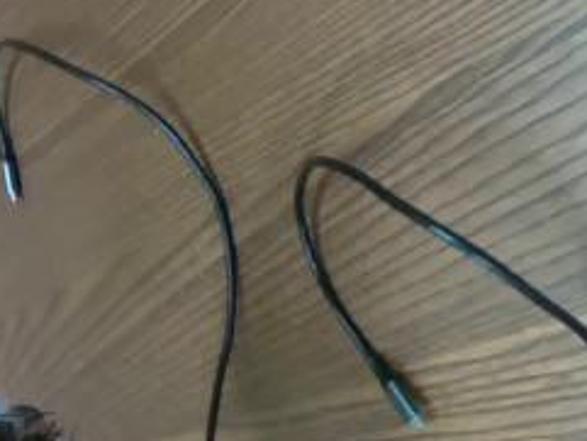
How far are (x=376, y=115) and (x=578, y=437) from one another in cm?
17.8

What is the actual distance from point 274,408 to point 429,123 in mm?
207

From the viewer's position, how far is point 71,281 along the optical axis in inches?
22.64

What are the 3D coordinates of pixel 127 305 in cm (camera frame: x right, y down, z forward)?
(-10.1, 5.3, 54.3)

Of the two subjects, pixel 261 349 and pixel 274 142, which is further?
pixel 261 349

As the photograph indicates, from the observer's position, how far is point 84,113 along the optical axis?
0.520 meters

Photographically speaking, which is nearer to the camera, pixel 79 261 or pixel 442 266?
pixel 442 266

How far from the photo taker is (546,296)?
0.344 metres

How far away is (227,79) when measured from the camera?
43.5 centimetres

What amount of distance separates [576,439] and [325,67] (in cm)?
21.4

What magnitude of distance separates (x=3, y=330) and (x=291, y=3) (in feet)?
1.238

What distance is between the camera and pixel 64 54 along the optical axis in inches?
20.39

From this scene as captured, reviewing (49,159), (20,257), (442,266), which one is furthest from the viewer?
(20,257)

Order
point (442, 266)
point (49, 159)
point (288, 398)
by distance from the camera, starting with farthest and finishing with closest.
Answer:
point (49, 159), point (288, 398), point (442, 266)

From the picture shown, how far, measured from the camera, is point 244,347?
483mm

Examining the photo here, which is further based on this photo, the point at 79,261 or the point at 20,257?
the point at 20,257

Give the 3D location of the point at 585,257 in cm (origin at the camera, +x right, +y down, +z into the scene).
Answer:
(12.5, 1.7, 32.6)

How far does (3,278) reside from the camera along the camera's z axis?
24.77 inches

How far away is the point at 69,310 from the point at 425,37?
1.128 feet

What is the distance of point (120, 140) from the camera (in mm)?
505

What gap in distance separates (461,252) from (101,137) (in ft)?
0.829

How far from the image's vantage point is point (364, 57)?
1.227 ft

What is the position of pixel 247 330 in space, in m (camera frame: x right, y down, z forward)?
(-0.024, 0.063, 0.477)
